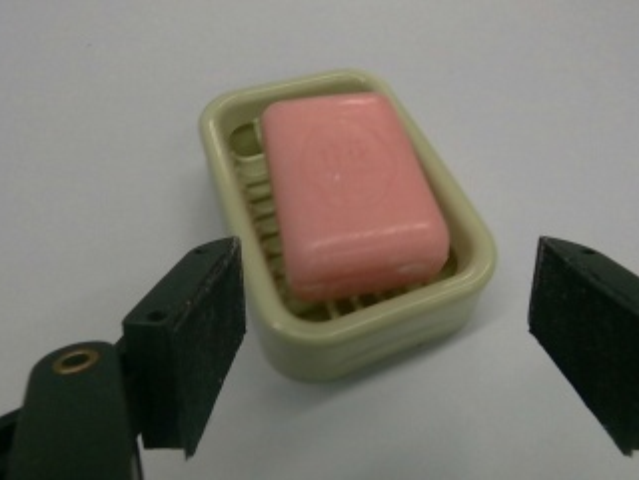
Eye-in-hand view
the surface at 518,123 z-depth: 22.7 centimetres
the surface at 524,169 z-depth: 20.9 centimetres
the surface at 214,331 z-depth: 8.4 centimetres
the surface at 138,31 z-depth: 26.9 centimetres
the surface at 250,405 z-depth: 14.8 centimetres
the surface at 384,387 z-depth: 15.0 centimetres
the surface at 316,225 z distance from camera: 13.7 centimetres
